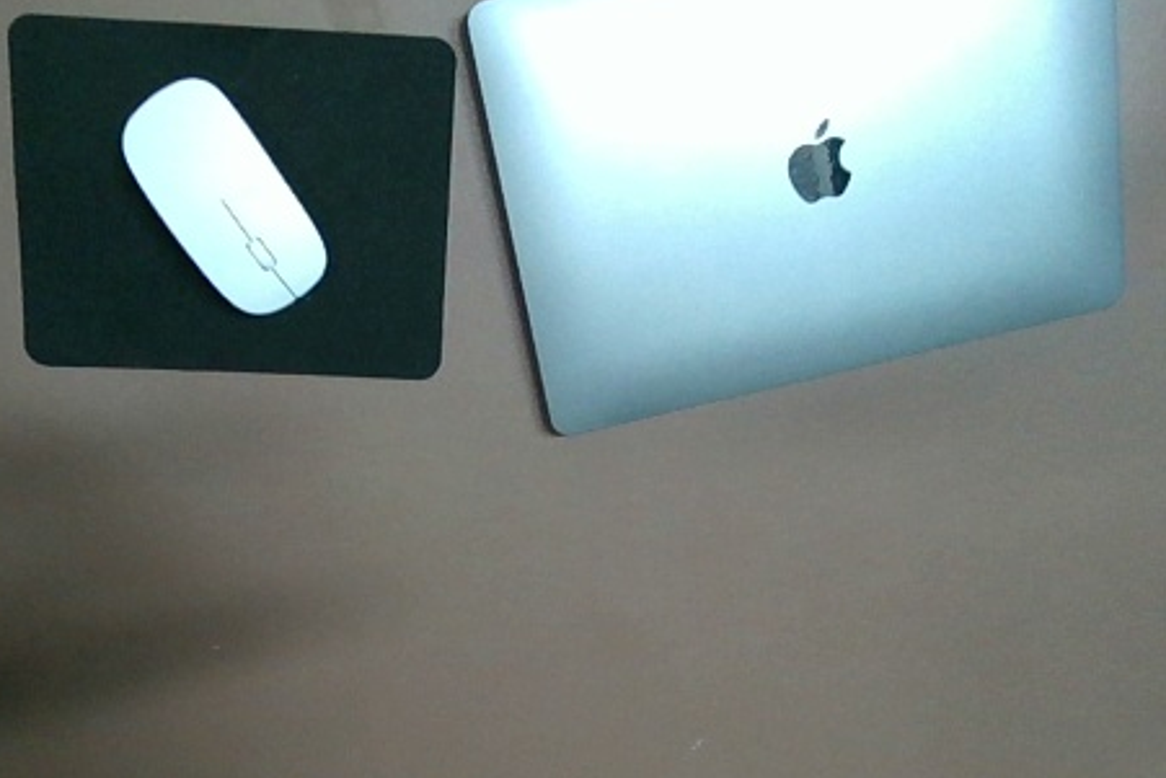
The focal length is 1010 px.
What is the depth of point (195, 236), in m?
0.461
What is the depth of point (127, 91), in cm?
46.3
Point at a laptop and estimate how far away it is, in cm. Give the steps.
Location: (802, 151)
Edges: (507, 223), (1115, 76)
Size in the image = sqrt((1115 - 507)**2 + (223 - 76)**2) = 626 px
Actual size ~ 30.3 cm
Distance from the camera = focal length * actual size / size in the image = 1010 * 30.3 / 626 = 48.9 cm
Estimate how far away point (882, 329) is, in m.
0.508
